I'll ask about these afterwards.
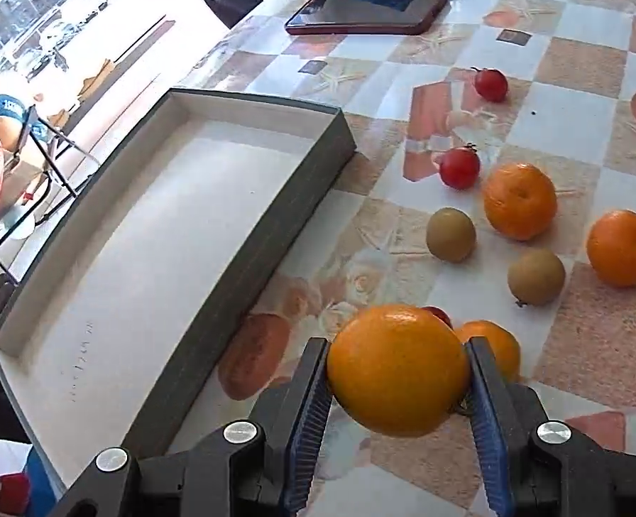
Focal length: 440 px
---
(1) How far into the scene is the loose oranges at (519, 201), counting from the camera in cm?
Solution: 18.7
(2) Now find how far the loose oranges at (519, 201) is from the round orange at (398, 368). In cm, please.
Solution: 12.8
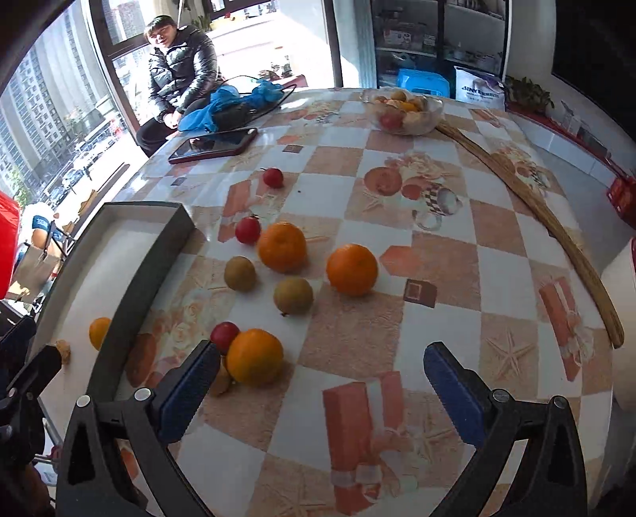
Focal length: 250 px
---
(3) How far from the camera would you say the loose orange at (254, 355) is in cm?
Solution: 13.2
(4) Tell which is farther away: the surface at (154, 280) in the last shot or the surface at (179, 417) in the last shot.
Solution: surface at (154, 280) in the last shot
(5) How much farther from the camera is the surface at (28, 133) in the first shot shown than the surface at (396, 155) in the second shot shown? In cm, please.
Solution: 82.4
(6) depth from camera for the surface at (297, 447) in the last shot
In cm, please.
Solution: 12.4
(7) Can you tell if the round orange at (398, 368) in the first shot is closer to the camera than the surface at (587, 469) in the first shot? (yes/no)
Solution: No.
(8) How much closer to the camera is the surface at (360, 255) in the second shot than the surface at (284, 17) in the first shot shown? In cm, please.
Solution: 28.0
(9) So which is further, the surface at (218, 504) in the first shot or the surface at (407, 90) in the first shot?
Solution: surface at (407, 90) in the first shot
